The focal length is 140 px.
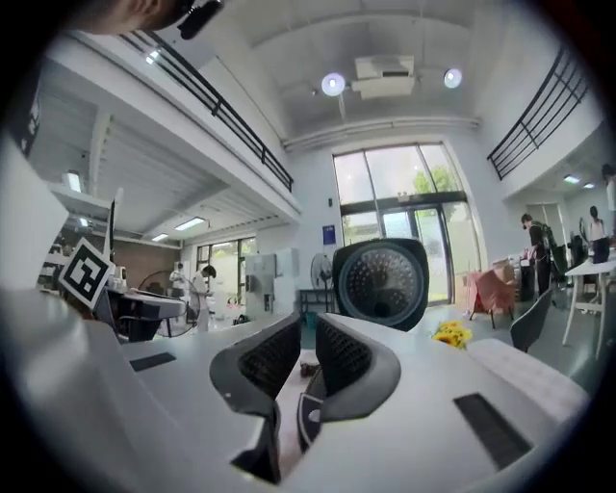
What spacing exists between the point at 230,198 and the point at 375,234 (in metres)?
3.341

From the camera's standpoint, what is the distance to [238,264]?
449.2 cm

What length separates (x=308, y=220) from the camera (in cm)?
364.0

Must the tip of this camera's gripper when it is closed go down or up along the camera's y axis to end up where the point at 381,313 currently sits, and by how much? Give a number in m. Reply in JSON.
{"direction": "down", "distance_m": 0.146}

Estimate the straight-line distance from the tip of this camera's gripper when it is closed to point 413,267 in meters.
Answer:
0.365

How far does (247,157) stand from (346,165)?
300.7cm

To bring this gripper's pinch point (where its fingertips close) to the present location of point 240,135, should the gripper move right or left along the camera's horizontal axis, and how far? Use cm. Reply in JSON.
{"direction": "left", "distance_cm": 115.8}

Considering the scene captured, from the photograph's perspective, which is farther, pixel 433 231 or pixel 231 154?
pixel 433 231

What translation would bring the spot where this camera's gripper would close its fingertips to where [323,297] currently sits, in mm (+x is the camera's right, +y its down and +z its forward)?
(354, 1117, 2934)

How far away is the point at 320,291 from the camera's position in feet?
10.034

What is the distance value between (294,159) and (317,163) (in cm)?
77.9

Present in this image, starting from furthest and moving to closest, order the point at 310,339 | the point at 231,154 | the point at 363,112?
the point at 363,112, the point at 310,339, the point at 231,154

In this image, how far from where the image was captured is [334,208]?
351.2 cm

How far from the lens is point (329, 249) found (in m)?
3.343

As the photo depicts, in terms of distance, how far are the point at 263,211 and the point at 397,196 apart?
11.162 ft

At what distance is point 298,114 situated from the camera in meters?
3.544

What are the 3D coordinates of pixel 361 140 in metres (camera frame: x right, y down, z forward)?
(1.511, -2.915, 3.474)

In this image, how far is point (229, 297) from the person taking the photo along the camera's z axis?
14.260 feet

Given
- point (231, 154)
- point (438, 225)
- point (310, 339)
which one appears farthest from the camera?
point (438, 225)

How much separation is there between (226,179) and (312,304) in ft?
9.450

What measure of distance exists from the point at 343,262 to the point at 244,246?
4.652 meters

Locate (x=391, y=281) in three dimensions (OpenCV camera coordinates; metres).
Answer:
(0.229, 0.106, 0.362)

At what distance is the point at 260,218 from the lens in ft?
12.733

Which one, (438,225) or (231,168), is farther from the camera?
(438,225)

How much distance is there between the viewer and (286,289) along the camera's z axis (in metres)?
2.989

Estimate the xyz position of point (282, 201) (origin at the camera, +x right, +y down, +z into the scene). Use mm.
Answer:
(-520, -852, 2898)

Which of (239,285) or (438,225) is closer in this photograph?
(438,225)
